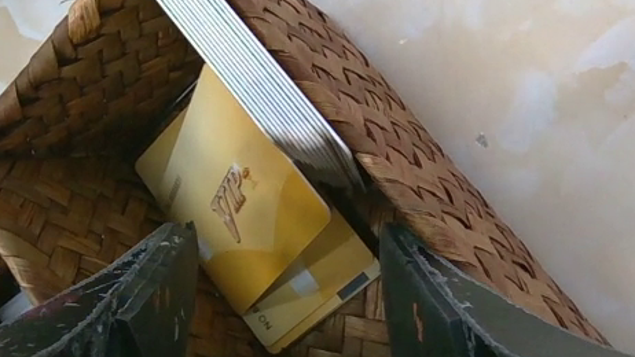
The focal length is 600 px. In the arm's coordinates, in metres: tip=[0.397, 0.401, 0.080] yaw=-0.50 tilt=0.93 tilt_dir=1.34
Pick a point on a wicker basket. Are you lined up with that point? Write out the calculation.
Wicker basket: pixel (35, 208)
Going straight down, the gripper lands at: (346, 215)
Offset right in the picture ≈ -0.083 m
Offset up in the picture ≈ 0.004 m
Picture right, in the arm's axes = (cos(yaw), sin(yaw)) = (cos(-0.50), sin(-0.50)) = (0.878, -0.479)
Picture up, in the arm's axes = (-sin(yaw), cos(yaw)) = (0.479, 0.878)
Move = offset right × picture right + offset up × picture up = -0.083 × (0.878, -0.479) + 0.004 × (0.479, 0.878) = (-0.071, 0.043) m
New position = tip + move = (0.397, 0.401) + (-0.071, 0.043) = (0.326, 0.444) m
Distance to move = √((-0.071)² + 0.043²) = 0.083 m
Lined up (within 0.02 m)? 0.083 ≥ 0.02, so no
